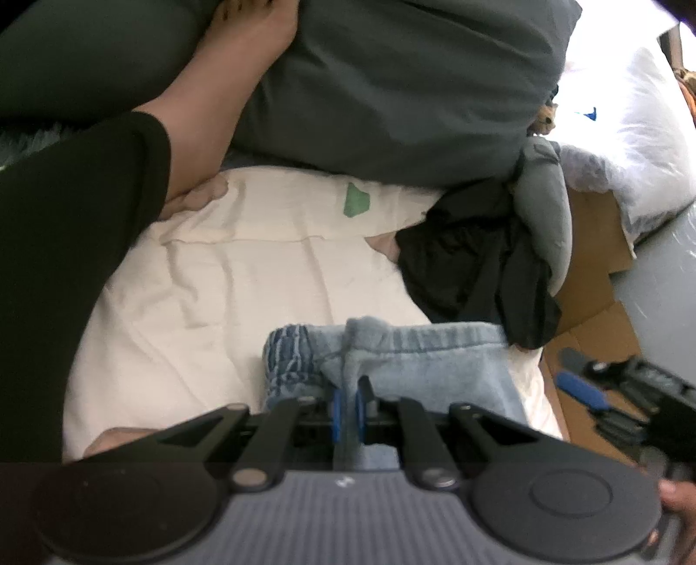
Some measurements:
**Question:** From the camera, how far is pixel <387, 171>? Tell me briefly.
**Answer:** Pixel <387, 171> lies at roughly 0.398 meters from the camera.

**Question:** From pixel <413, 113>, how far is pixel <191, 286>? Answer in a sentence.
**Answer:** Pixel <191, 286> lies at a distance from pixel <413, 113> of about 0.307 meters.

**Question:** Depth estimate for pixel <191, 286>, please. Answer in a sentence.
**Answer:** The distance between the camera and pixel <191, 286> comes out to 0.221 meters.

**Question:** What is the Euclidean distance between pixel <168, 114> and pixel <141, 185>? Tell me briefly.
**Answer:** The estimated distance from pixel <141, 185> to pixel <168, 114> is 0.070 meters.

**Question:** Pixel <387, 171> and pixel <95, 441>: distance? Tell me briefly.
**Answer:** From pixel <387, 171> to pixel <95, 441> it is 0.420 meters.

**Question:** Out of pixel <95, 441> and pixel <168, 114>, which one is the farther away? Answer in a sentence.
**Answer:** Ranking pixel <95, 441> and pixel <168, 114> by depth, the farther comes out as pixel <168, 114>.

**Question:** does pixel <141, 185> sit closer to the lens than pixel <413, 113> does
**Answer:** yes

